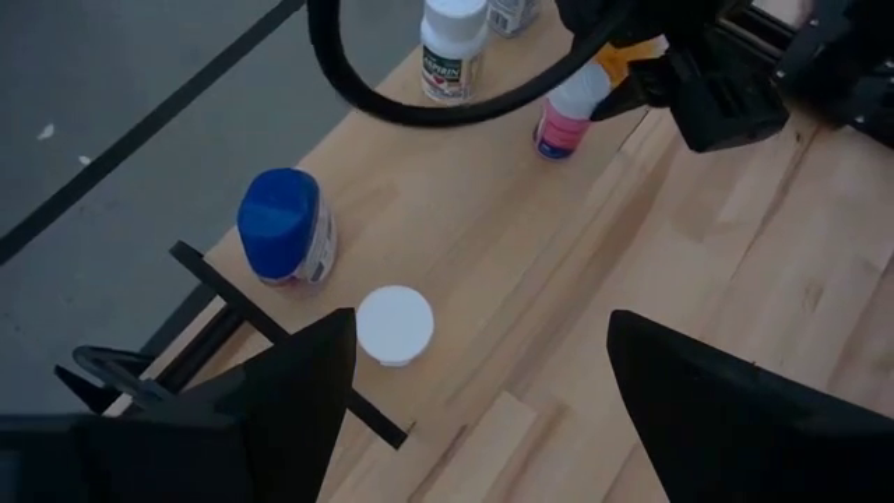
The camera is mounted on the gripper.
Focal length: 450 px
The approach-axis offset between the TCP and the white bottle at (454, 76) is 28.0 cm.
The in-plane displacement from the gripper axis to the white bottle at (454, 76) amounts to 0.8 cm left and 6.7 cm up.
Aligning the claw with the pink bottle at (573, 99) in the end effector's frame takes 7.2 cm right and 5.0 cm up.
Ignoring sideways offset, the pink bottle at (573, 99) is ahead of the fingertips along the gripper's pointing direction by 22.3 cm.
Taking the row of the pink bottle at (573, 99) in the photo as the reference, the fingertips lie below it.
